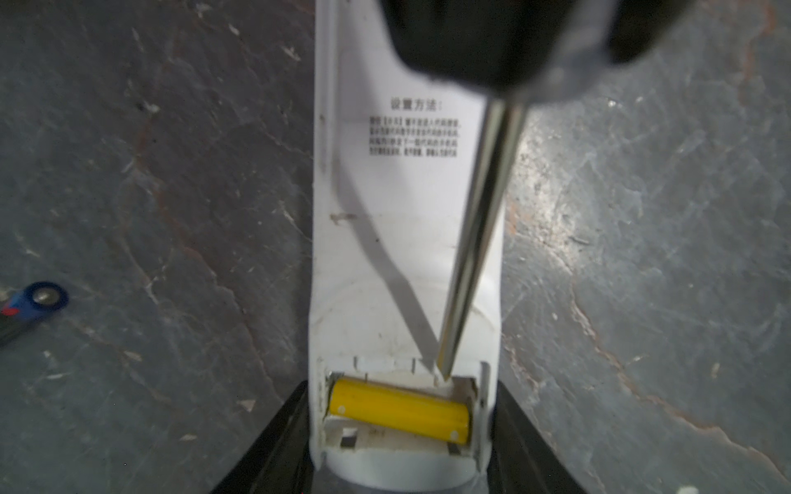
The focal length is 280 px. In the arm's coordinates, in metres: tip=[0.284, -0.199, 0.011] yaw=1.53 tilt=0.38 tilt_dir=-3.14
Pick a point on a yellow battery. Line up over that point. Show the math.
Yellow battery: at (413, 412)
Where the gripper would land: (398, 398)
Error right in the image ≈ 0.005 m
Error up in the image ≈ 0.004 m
Image right, in the arm's axes = (cos(yaw), sin(yaw)) = (cos(1.53), sin(1.53)) = (0.041, 0.999)
Image up, in the arm's axes = (-sin(yaw), cos(yaw)) = (-0.999, 0.041)
Move = error right × image right + error up × image up = 0.005 × (0.041, 0.999) + 0.004 × (-0.999, 0.041) = (-0.004, 0.005) m
New position = tip + move = (0.284, -0.199) + (-0.004, 0.005) = (0.280, -0.194) m
Distance to move = √((-0.004)² + 0.005²) = 0.006 m
Lined up already (within 0.02 m)? 0.006 < 0.02, so yes
